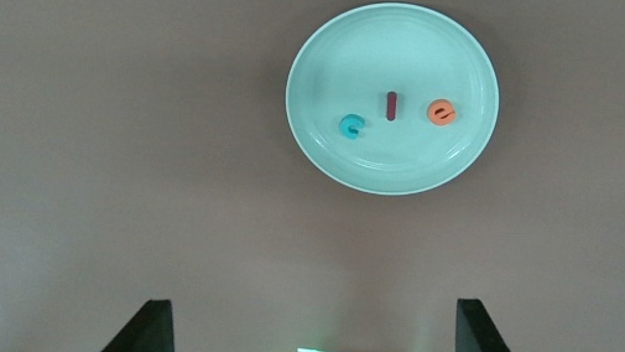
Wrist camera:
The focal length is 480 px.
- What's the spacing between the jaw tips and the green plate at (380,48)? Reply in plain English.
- Close to 31.1 cm.
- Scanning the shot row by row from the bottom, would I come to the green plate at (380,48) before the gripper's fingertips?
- No.
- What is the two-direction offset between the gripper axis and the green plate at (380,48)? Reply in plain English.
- Move 4.1 cm to the right and 11.0 cm up.
